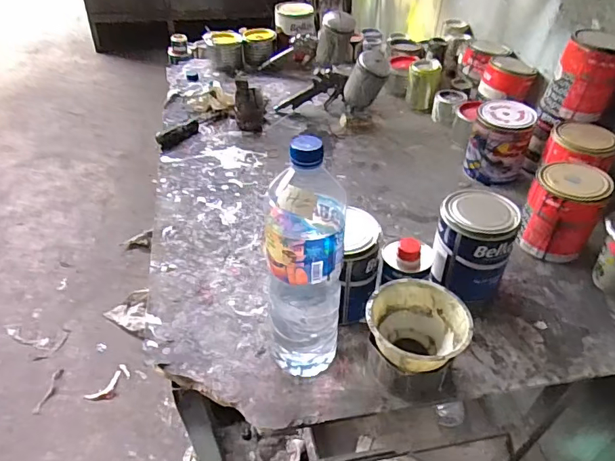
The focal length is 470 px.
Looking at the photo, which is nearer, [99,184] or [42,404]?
[42,404]

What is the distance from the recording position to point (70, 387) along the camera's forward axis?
64.22 inches

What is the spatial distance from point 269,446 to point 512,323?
97.5cm

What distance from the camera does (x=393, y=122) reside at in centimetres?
114.8

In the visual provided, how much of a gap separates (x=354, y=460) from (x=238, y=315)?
599mm

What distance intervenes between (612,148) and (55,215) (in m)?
2.29

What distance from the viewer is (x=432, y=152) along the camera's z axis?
1.03 meters

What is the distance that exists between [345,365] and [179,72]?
3.269 feet

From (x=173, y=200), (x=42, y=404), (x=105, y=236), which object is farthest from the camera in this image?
(x=105, y=236)

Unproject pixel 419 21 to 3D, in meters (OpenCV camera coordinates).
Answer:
(0.392, -0.731, 1.644)

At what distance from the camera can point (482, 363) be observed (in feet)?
2.07

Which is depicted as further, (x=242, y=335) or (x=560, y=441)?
(x=560, y=441)

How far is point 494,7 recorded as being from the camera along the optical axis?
1.21 meters

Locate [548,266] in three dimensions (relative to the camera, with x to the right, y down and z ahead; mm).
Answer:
(394, 59, 766)

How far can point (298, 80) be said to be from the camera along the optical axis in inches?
53.39

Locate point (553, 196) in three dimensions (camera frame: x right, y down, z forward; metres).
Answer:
(0.373, -0.052, 0.714)

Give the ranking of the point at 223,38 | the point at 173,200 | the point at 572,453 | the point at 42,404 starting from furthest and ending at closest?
the point at 42,404
the point at 223,38
the point at 572,453
the point at 173,200

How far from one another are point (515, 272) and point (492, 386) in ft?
0.72

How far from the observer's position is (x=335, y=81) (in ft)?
3.69

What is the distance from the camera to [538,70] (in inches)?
42.20

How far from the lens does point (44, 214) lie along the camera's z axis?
2.30m

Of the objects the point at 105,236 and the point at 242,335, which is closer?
the point at 242,335

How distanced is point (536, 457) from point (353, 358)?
3.335ft
